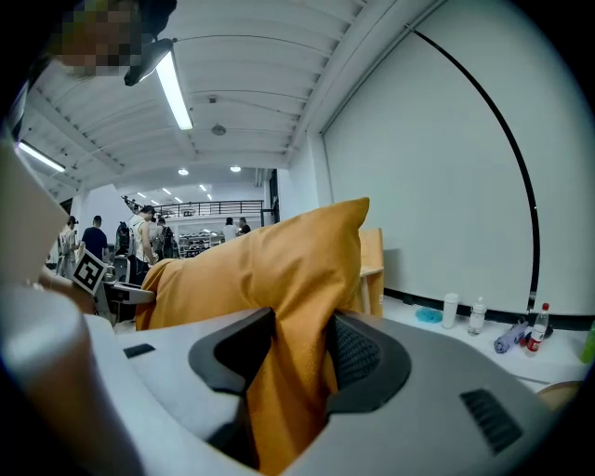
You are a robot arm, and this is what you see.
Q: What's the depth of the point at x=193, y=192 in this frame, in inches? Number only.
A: 176.4
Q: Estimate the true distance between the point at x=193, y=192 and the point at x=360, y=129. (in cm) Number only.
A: 573.9
